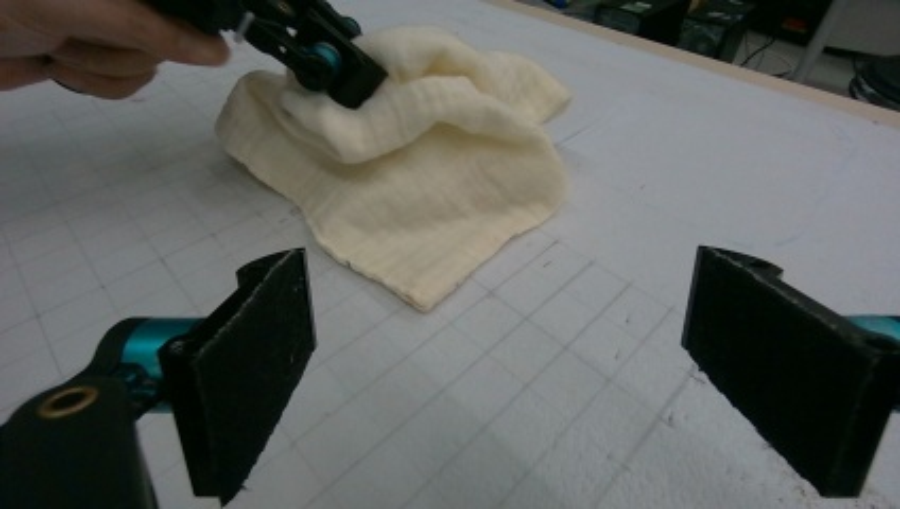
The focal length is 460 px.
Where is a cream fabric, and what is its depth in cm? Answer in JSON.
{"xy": [421, 174], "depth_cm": 21.6}
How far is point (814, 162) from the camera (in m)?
0.276
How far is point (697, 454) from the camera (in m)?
0.147
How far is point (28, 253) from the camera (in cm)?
21.0
